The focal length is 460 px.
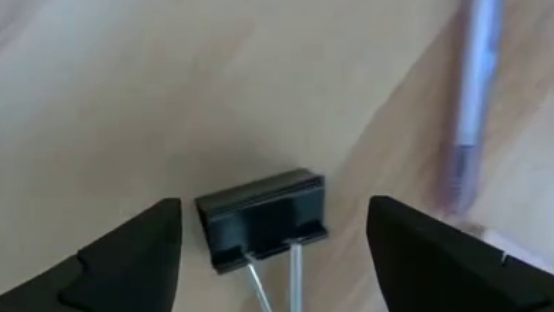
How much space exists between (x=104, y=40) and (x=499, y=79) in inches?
5.00

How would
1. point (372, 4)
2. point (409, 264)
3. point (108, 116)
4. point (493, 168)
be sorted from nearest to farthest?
point (409, 264)
point (108, 116)
point (372, 4)
point (493, 168)

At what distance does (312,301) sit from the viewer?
14.5 centimetres

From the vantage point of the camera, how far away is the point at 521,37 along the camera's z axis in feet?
0.532

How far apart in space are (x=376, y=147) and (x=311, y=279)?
0.150ft

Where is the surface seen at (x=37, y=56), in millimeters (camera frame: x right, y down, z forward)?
(-60, -25, 110)

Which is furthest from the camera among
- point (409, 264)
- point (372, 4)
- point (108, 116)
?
point (372, 4)

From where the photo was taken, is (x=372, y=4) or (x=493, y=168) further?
(x=493, y=168)

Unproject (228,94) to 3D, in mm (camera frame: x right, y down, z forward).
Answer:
(-14, -17, 128)

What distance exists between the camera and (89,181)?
11.7 cm

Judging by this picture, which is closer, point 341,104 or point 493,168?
point 341,104

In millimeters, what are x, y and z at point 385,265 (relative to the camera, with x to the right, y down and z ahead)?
(22, 23, 99)

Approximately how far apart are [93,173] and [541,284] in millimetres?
99

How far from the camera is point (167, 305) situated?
0.093m

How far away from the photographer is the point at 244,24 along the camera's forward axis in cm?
12.8

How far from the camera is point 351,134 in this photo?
0.143 m

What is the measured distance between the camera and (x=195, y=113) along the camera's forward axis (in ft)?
0.412

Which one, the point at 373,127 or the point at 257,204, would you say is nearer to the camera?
the point at 257,204

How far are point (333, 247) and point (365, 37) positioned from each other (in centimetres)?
6.5

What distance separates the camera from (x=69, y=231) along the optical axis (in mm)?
117

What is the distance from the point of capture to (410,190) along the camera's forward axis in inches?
6.04

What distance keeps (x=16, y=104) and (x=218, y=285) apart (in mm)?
74

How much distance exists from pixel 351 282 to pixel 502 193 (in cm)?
6.3
